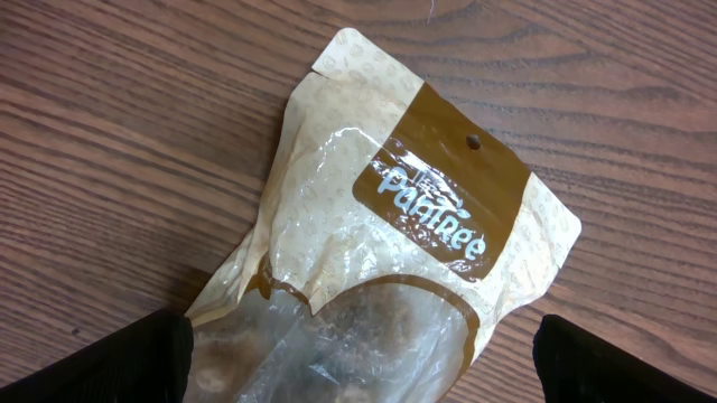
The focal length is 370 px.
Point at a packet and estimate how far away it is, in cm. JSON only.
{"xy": [411, 236], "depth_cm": 15.2}
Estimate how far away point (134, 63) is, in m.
0.17
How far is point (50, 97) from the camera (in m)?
0.17
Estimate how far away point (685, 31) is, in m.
0.19
